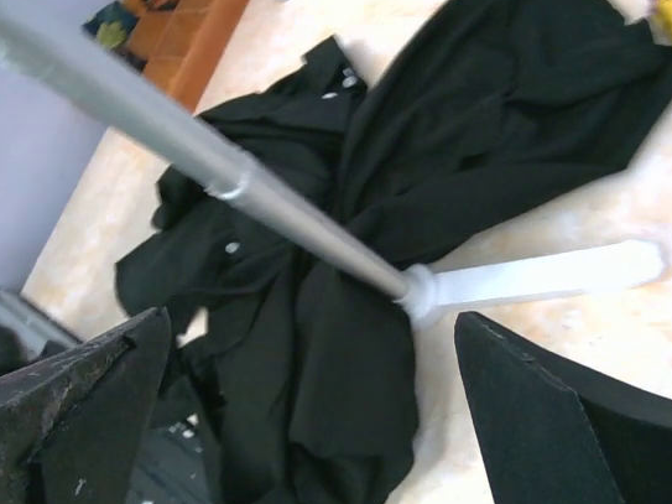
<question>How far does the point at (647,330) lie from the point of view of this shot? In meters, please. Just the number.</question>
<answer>0.348</answer>
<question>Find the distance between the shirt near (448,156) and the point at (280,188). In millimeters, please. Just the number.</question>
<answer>221</answer>
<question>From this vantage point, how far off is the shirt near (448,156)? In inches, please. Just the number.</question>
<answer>16.6</answer>
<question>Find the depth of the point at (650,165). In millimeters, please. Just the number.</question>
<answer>382</answer>
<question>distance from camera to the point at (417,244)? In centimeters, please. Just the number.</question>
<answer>39.1</answer>
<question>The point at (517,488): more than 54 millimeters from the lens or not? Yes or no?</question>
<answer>yes</answer>
